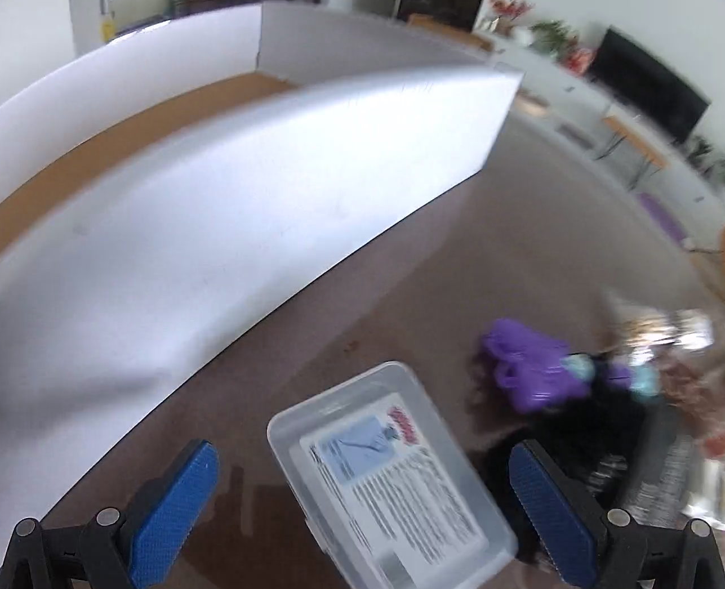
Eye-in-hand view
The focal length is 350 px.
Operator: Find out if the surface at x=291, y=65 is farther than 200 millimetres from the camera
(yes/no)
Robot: Yes.
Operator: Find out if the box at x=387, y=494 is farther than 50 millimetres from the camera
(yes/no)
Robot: Yes.
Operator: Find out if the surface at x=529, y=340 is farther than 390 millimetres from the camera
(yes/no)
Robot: No.
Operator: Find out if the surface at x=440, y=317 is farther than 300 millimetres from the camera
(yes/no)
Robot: No.
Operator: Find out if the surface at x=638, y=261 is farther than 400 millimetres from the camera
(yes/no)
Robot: No.
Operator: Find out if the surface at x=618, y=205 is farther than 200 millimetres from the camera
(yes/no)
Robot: Yes.
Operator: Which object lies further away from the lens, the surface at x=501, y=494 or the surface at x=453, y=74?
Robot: The surface at x=453, y=74.
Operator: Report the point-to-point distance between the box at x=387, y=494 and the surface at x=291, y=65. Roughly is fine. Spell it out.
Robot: Four hundred nine millimetres.
